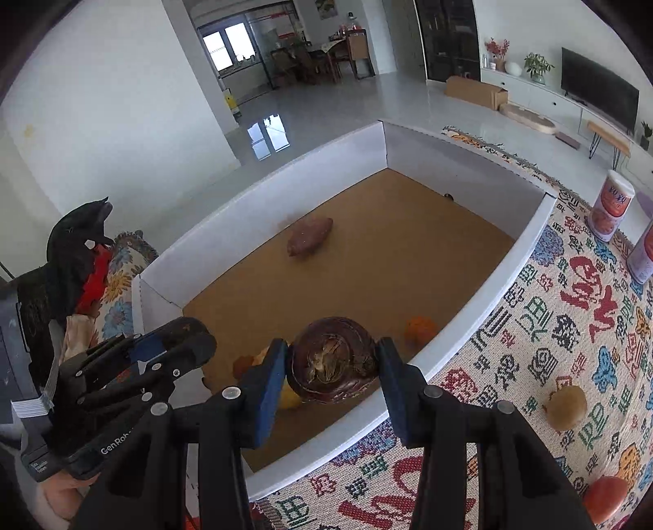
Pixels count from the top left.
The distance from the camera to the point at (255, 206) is 0.334 m.
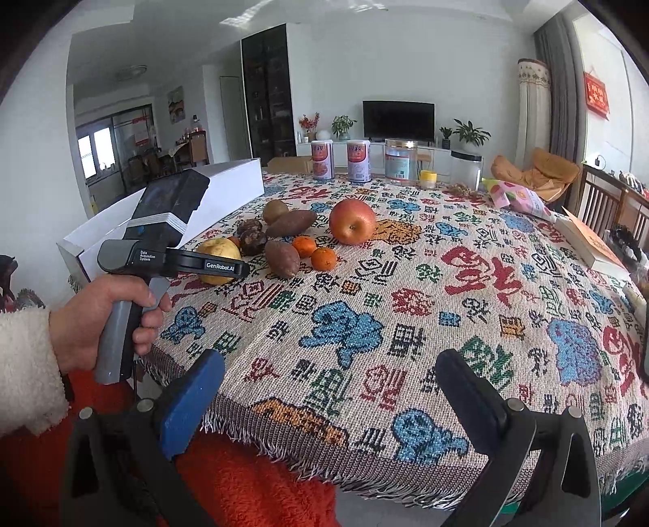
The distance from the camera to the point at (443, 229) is 0.397 m.
